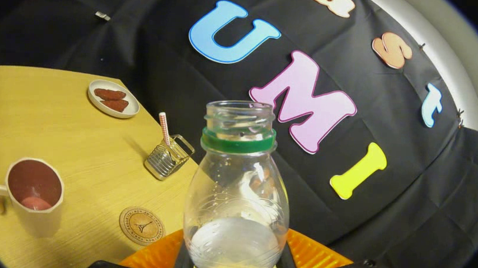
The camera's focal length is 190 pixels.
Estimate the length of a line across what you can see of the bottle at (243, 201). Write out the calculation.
Real size ≈ 5.4 cm
Endpoints: (187, 195), (288, 207)
Apparent size = √((288 − 187)² + (207 − 195)²) = 102 px
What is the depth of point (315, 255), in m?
0.091
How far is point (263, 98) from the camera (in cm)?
65.1
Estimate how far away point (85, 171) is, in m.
0.305
